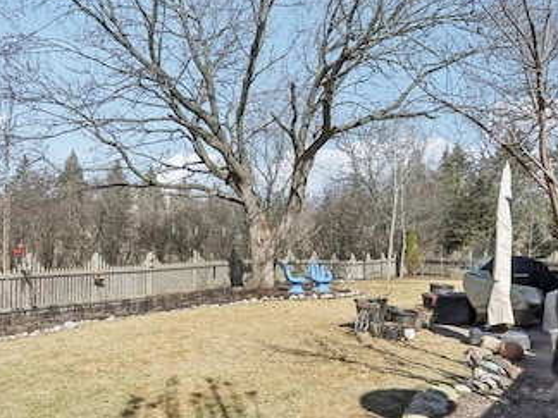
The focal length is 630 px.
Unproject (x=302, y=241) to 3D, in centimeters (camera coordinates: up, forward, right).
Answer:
(-146, 2768, 96)

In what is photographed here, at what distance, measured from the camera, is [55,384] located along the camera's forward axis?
5.43 m

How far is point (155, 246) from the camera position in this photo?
2203cm

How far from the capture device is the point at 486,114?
5.40 meters

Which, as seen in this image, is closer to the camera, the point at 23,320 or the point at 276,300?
the point at 23,320

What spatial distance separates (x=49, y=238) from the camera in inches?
789

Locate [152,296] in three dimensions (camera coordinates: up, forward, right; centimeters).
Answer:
(-205, 1426, -295)

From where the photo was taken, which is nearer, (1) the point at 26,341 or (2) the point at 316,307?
(1) the point at 26,341

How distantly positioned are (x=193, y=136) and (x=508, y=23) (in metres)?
10.6

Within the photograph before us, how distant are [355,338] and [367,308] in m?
0.46

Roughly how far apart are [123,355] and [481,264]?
9643 mm

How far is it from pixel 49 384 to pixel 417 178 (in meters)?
27.3

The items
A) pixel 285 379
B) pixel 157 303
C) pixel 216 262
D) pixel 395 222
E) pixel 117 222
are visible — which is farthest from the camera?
pixel 395 222

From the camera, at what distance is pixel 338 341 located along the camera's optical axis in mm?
7834

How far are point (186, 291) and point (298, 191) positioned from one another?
378 centimetres

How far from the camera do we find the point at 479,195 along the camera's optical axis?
32.5 metres

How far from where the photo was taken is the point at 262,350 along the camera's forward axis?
7.28 metres

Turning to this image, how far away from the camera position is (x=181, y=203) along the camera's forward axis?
2341 centimetres

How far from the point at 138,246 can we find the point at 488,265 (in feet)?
40.6

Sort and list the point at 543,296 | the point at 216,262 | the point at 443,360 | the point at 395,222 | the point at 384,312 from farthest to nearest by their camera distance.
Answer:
the point at 395,222
the point at 216,262
the point at 543,296
the point at 384,312
the point at 443,360

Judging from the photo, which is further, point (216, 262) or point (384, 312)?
point (216, 262)

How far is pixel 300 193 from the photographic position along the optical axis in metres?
15.5

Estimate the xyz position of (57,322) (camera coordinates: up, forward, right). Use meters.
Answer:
(-1.74, 9.19, -3.38)
